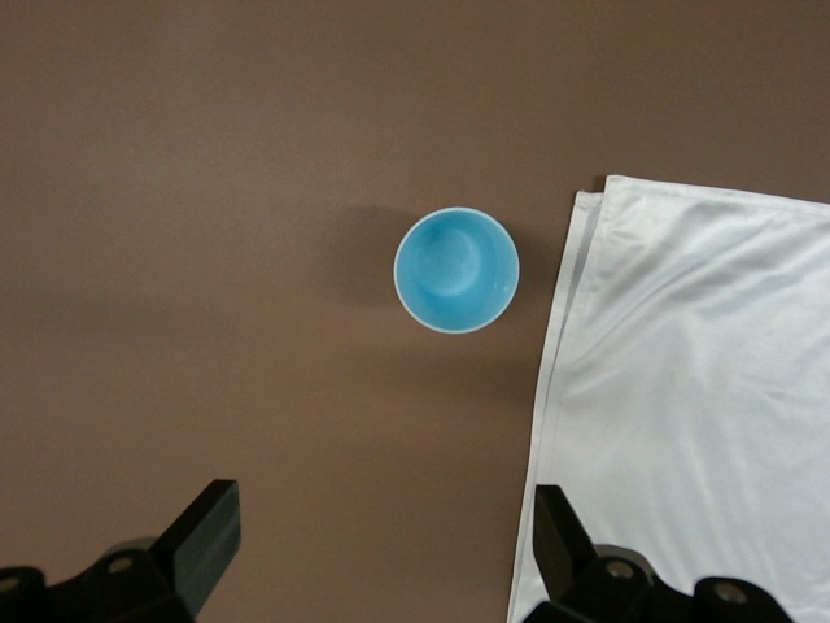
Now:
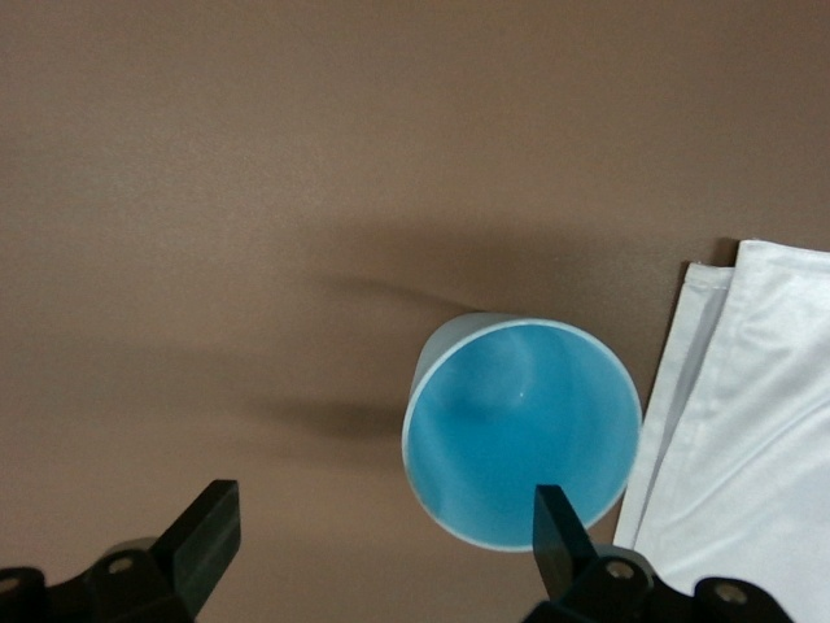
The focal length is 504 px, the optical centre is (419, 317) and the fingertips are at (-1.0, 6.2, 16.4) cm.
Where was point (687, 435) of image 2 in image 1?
[581, 302]
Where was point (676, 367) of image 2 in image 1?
[572, 258]
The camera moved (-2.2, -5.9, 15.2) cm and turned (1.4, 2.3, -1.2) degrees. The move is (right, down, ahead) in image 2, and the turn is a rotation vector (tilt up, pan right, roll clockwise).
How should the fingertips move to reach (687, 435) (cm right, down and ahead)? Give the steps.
Match in image 1: (581, 302)
Lens distortion: small
With the camera's turn undone = (581, 302) rotated by (-1.4, -2.3, 1.2) degrees = (559, 318)
Disparity in x = 559 - 687 = -128 px
Pixels from centre = 559 - 419 = 140 px
Depth = (focal length * move right - pixels from centre * move ahead) / disparity = (504 * (-2.2) - 140 * 15.2) / (-128) = (-1108.8 - 2128) / (-128) = -3236.8 / (-128) = 25.3 cm
Right of the camera ~ 13.6 cm
Down from the camera ~ 6.0 cm
Offset = (right, down, depth) - fingertips = (13.6, 6.0, 25.3) - (-1.0, 6.2, 16.4) = (14.6, -0.2, 8.9) cm
Is that point where the fingertips would close? no
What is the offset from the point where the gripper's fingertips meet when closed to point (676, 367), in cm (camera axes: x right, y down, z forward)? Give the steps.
Match in image 1: (572, 258)
Lens distortion: small
With the camera's turn undone = (572, 258) rotated by (-1.4, -2.3, 1.2) degrees = (551, 274)
Disparity in x = 551 - 676 = -125 px
Pixels from centre = 551 - 419 = 132 px
Depth = (focal length * move right - pixels from centre * move ahead) / disparity = (504 * (-2.2) - 132 * 15.2) / (-125) = (-1108.8 - 2006.4) / (-125) = -3115.2 / (-125) = 24.9 cm
Right of the camera ~ 12.8 cm
Down from the camera ~ 2.5 cm
Offset = (right, down, depth) - fingertips = (12.8, 2.5, 24.9) - (-1.0, 6.2, 16.4) = (13.8, -3.7, 8.5) cm
Is that point where the fingertips would close? no
